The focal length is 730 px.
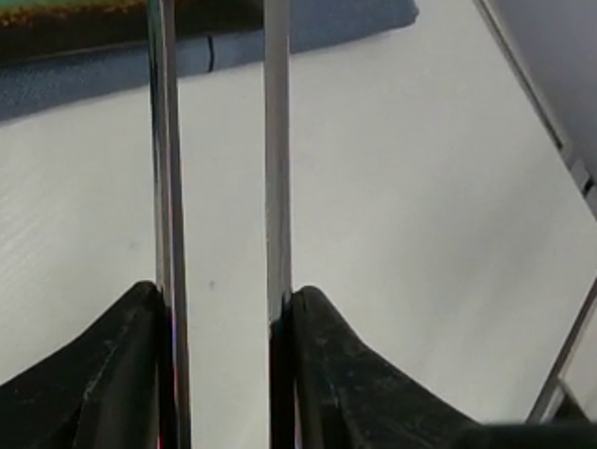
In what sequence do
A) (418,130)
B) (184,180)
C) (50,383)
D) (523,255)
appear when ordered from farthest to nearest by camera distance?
(523,255) > (418,130) > (184,180) > (50,383)

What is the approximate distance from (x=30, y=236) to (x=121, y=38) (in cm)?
9.0

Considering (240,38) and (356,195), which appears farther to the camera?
(356,195)

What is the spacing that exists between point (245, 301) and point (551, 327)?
0.867 feet

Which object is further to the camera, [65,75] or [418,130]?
[418,130]

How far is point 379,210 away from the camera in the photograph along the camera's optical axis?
424mm

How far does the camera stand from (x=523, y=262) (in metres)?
0.509

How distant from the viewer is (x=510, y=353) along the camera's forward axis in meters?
0.491

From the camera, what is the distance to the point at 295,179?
0.385 metres

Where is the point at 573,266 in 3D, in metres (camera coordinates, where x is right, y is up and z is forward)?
(0.203, -0.031, 0.549)

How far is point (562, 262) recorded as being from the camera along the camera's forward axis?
0.539 meters

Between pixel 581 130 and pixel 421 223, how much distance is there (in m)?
0.226

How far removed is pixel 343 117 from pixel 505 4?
21.9cm

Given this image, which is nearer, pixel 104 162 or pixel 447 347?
pixel 104 162

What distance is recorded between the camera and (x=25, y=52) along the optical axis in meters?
0.271

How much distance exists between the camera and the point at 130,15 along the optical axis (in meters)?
0.304

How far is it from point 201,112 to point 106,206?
6.9 cm

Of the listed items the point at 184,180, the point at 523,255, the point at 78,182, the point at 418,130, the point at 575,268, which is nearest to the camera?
the point at 78,182

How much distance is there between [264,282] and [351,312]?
6.2 centimetres

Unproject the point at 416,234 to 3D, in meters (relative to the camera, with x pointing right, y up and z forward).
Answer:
(0.070, -0.006, 0.442)

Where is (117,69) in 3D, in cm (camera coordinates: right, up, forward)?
(-7.8, 6.7, 30.7)

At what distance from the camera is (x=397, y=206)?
0.433m

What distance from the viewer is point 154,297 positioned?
4.96 inches
